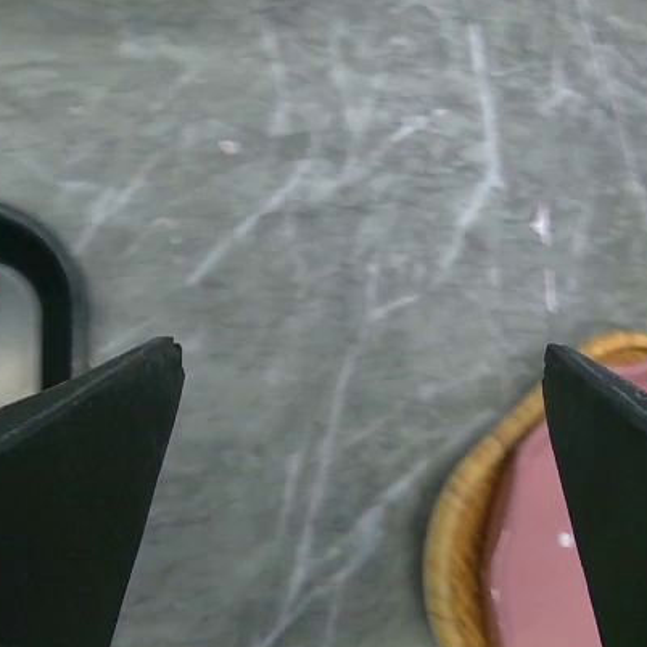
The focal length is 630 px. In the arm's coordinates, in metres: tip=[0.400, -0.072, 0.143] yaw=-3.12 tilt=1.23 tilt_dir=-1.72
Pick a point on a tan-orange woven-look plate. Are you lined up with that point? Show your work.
Tan-orange woven-look plate: pixel (454, 543)
Spot straight below the gripper: (236, 407)
Offset right in the picture: about 0.086 m
Offset up in the picture: about -0.052 m
Picture right, in the arm's axes = (cos(yaw), sin(yaw)) = (cos(-3.12), sin(-3.12)) = (-1.000, -0.022)
Picture up, in the arm's axes = (-sin(yaw), cos(yaw)) = (0.022, -1.000)
Move = offset right * picture right + offset up * picture up = 0.086 * (-1.000, -0.022) + (-0.052) * (0.022, -1.000) = (-0.087, 0.050) m
New position = tip + move = (0.400, -0.072) + (-0.087, 0.050) = (0.313, -0.022) m
Length of the move = sqrt((-0.087)^2 + 0.050^2) = 0.100 m
Lined up (within 0.02 m)? 0.100 >= 0.02, so no
